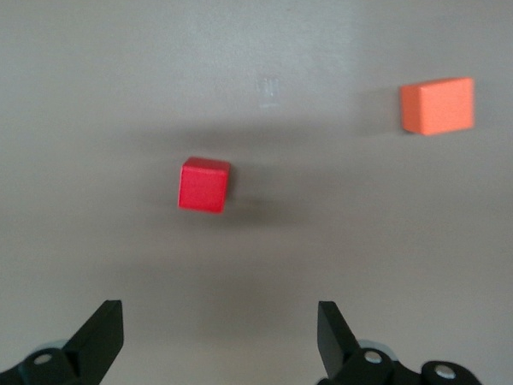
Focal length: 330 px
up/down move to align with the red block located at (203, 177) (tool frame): Up by 5.2 cm
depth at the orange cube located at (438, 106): 32.6 cm
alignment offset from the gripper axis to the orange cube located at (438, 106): Right by 20.5 cm, up by 12.4 cm
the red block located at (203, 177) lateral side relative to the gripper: Left
